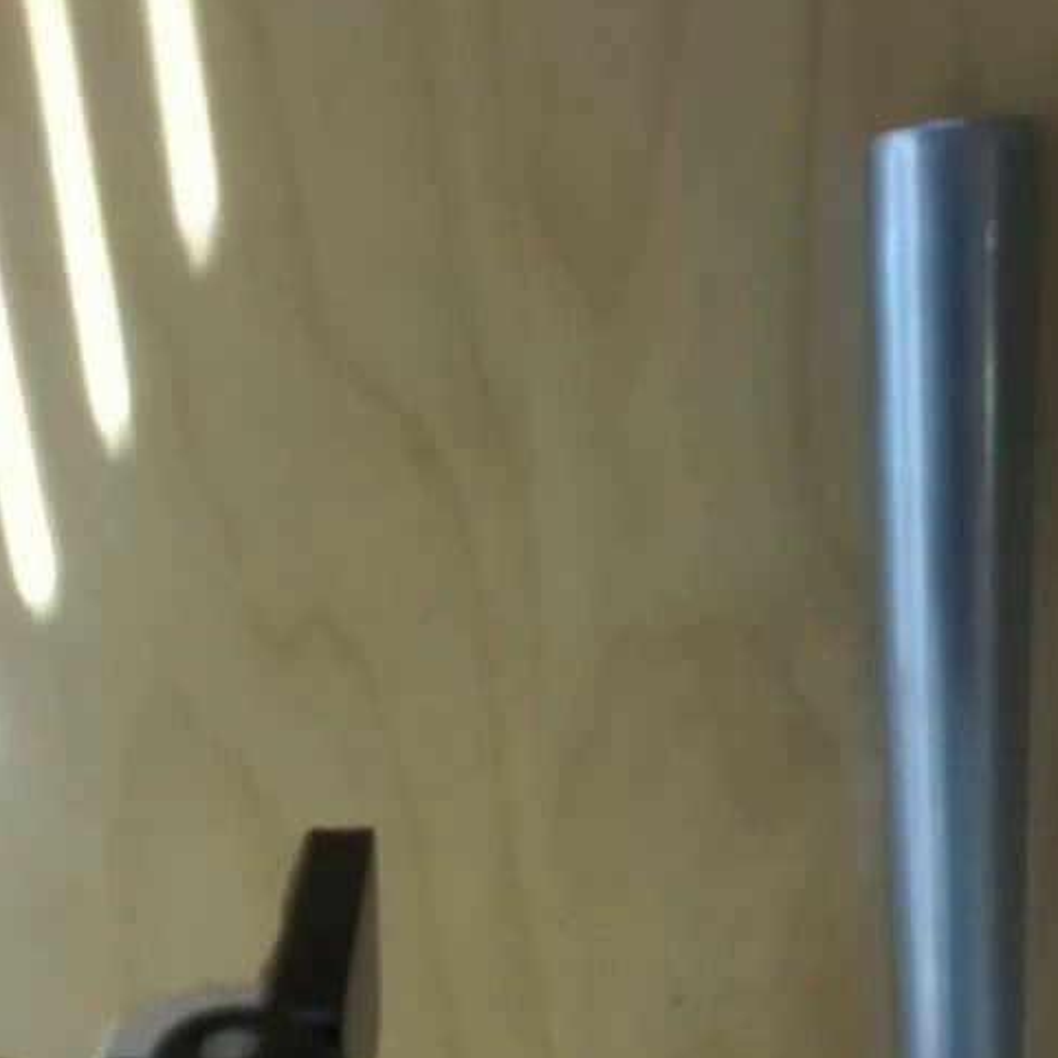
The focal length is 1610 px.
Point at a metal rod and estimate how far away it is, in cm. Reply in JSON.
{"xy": [955, 658], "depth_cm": 22.5}
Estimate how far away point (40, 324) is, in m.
0.248
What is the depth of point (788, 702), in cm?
24.8
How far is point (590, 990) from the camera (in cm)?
27.4
